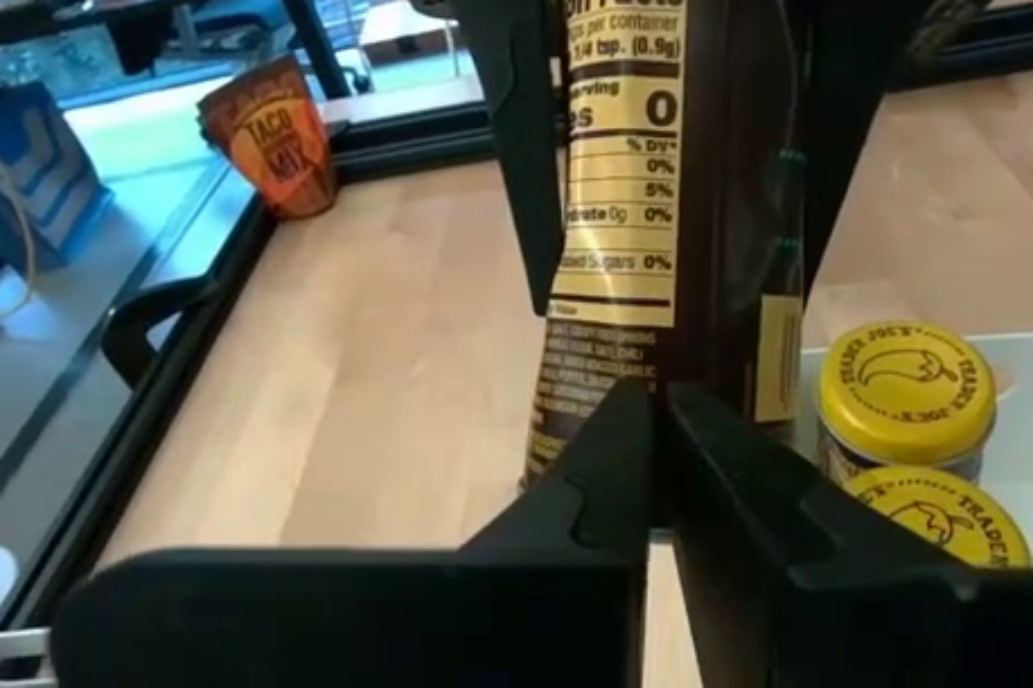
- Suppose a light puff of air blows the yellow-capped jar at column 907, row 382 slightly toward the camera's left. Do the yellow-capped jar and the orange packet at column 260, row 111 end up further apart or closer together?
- Closer together.
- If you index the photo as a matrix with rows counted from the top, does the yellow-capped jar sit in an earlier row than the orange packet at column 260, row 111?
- No.
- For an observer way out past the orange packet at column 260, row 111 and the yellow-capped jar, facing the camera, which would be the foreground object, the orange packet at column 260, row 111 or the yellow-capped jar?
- The orange packet.
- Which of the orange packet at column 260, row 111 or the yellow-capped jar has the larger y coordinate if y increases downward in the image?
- The yellow-capped jar.
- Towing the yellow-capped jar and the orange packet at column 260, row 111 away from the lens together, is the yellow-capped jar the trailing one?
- Yes.
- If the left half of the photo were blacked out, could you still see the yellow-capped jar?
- Yes.
